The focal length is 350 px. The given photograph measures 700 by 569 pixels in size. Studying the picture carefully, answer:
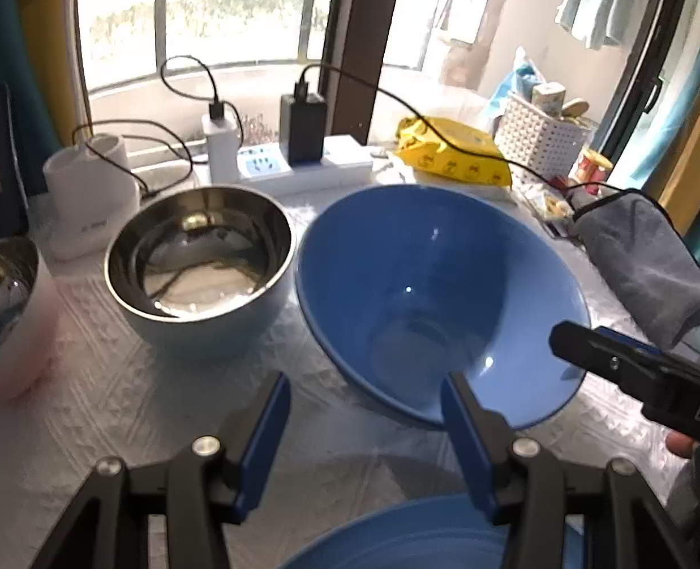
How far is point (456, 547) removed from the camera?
136 millimetres

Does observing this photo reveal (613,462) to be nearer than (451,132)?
Yes

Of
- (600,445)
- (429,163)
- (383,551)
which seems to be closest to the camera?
(383,551)

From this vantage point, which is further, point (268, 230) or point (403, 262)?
point (403, 262)

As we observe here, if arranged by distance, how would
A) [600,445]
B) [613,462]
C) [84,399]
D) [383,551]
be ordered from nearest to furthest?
[613,462] < [383,551] < [84,399] < [600,445]

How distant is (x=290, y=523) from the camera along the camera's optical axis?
15.0 cm

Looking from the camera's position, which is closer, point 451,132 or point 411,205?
point 411,205

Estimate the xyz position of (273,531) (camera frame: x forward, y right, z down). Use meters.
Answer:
(0.146, -0.042, 0.129)

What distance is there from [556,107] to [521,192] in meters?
0.127

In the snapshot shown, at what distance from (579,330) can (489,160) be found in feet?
0.875

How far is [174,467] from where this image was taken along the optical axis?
2.61 inches

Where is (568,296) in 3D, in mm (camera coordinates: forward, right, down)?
(180, 132, 6)

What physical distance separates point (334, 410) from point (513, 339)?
0.125 m

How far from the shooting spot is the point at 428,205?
22.8 cm

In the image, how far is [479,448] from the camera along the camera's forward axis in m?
0.075

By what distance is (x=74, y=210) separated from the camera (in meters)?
0.247

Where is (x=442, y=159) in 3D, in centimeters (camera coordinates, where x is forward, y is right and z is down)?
(33.5, 9.5, -13.0)

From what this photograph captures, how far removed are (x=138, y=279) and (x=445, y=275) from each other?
208 millimetres

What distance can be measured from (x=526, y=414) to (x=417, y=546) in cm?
8.6

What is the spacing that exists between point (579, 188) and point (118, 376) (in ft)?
1.787

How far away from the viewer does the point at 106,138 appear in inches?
10.07

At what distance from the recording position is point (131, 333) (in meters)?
0.210

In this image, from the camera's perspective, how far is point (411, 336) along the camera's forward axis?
23.6 cm
